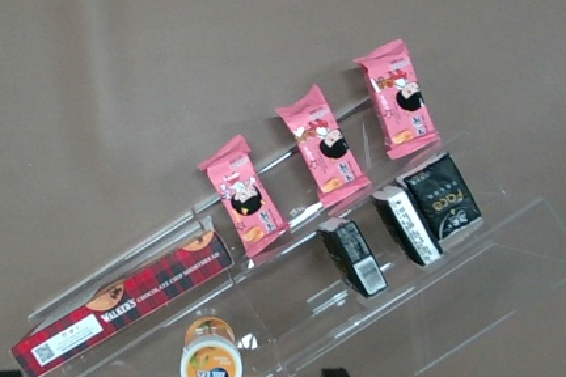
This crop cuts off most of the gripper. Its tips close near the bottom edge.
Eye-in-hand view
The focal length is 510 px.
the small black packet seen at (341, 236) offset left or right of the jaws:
right: 13.0 cm
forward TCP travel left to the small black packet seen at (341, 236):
31.0 cm
